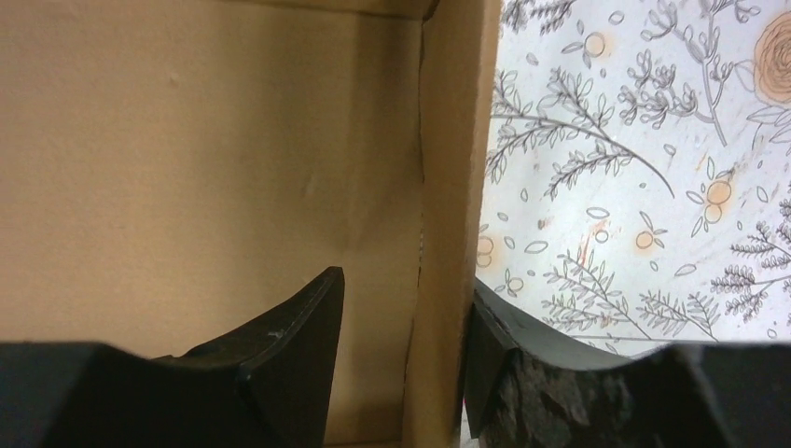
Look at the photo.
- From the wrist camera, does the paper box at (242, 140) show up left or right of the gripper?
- Left, I think.
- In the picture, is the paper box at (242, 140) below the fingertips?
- No.
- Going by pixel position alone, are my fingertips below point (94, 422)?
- No.
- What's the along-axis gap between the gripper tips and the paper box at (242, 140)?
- Something like 1.5 in.
